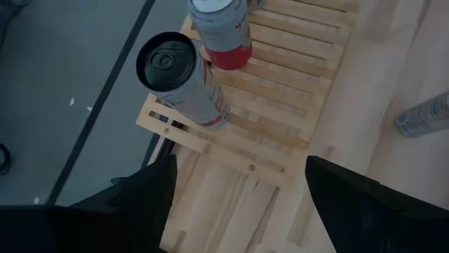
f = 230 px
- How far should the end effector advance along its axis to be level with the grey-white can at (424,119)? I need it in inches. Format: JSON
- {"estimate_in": 9.6}
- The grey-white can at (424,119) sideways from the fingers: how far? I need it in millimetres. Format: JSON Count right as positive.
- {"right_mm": 305}
